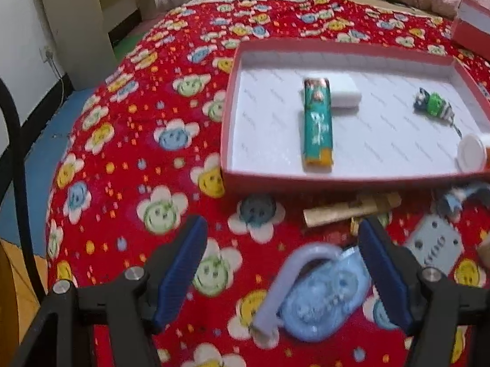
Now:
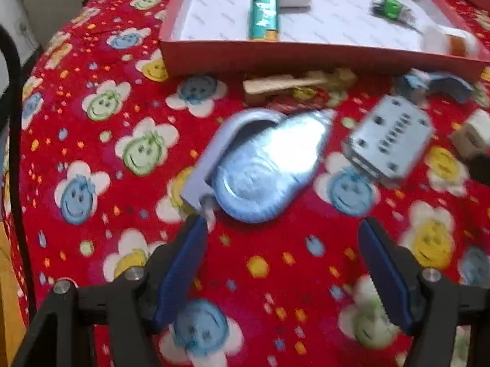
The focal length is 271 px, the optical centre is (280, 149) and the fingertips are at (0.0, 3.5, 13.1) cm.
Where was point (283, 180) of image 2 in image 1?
[338, 307]
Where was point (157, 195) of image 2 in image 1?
[227, 315]
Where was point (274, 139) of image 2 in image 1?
[332, 274]
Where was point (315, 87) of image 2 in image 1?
[367, 214]
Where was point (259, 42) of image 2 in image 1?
[320, 178]
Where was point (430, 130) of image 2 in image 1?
[460, 249]
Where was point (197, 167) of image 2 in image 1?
[267, 299]
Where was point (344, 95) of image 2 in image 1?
[390, 217]
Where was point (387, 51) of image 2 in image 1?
[431, 179]
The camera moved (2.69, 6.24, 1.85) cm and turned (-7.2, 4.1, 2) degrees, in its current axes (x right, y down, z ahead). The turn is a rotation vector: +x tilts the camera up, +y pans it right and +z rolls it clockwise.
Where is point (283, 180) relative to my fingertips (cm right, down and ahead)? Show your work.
Match in image 1: (338, 307)
Lens distortion: too large to triangulate
Depth by eye ≈ 13.9 cm
Right of the camera = (x − centre x) × depth / focal length = (283 − 280) × 13.9 / 271 = 0.2 cm
Down from the camera = (y − centre y) × depth / focal length = (180 − 149) × 13.9 / 271 = 1.6 cm
From the fingertips = (right, down, depth) − fingertips = (0.2, 1.6, 13.9) − (0.0, 3.5, 13.1) = (0.2, -1.9, 0.8) cm
Between the fingers? maybe
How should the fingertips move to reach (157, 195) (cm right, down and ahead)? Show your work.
Match in image 1: (227, 315)
Lens distortion: too large to triangulate
Depth by eye ≈ 13.7 cm
Right of the camera ≈ -6.8 cm
Down from the camera ≈ 2.5 cm
From the fingertips = (right, down, depth) − fingertips = (-6.8, 2.5, 13.7) − (0.0, 3.5, 13.1) = (-6.8, -1.0, 0.6) cm
Between the fingers? no
